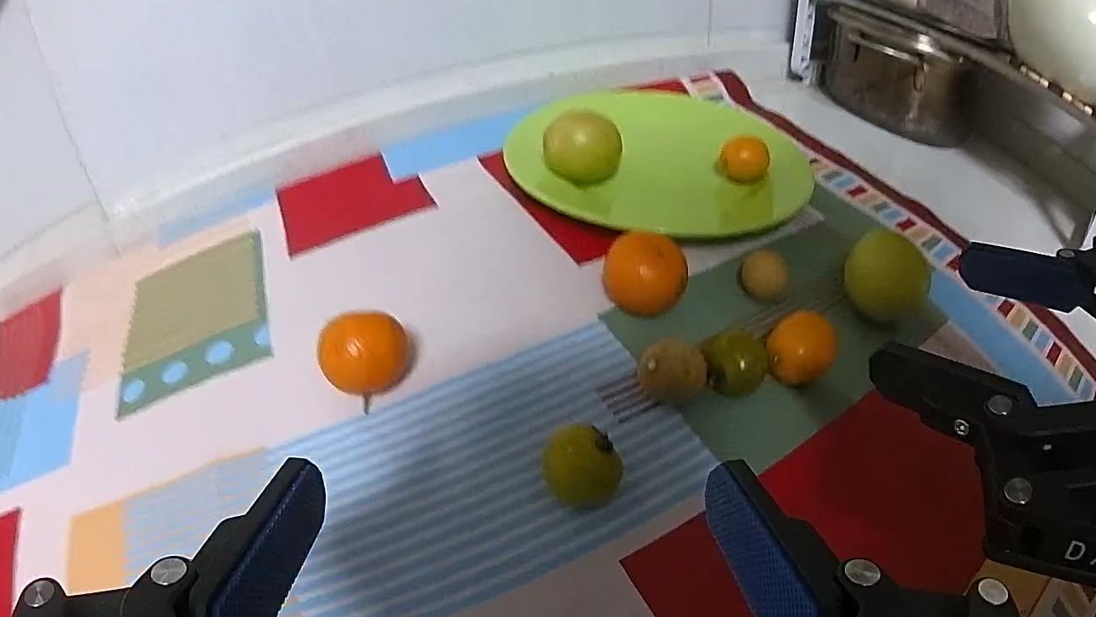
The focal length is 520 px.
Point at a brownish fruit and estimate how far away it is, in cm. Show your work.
Pixel: (673, 373)
Opposite edges: (637, 371), (707, 371)
Size in pixels = 707 - 637 = 70 px
Actual size ~ 2.8 cm
Distance from the camera = focal length * actual size / size in pixels = 520 * 2.8 / 70 = 20.8 cm
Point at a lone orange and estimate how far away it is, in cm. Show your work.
Pixel: (364, 349)
Opposite edges: (316, 355), (415, 355)
Size in pixels = 415 - 316 = 99 px
Actual size ~ 4.3 cm
Distance from the camera = focal length * actual size / size in pixels = 520 * 4.3 / 99 = 22.6 cm
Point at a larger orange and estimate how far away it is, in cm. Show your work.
Pixel: (645, 271)
Opposite edges: (601, 271), (687, 279)
Size in pixels = sqrt((687 - 601)**2 + (279 - 271)**2) = 86 px
Actual size ~ 4.1 cm
Distance from the camera = focal length * actual size / size in pixels = 520 * 4.1 / 86 = 24.8 cm
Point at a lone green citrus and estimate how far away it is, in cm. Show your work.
Pixel: (583, 462)
Opposite edges: (561, 427), (600, 506)
Size in pixels = sqrt((600 - 561)**2 + (506 - 427)**2) = 88 px
Actual size ~ 3.1 cm
Distance from the camera = focal length * actual size / size in pixels = 520 * 3.1 / 88 = 18.3 cm
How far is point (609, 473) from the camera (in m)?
0.172
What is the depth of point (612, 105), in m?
0.407
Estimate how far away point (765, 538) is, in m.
0.079
